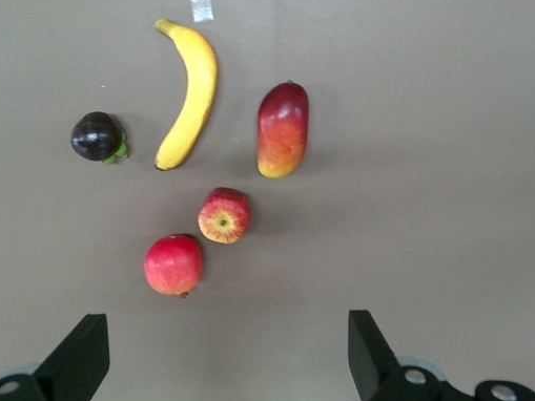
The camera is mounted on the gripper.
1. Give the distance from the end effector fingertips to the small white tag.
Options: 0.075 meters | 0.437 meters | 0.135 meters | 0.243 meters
0.437 meters
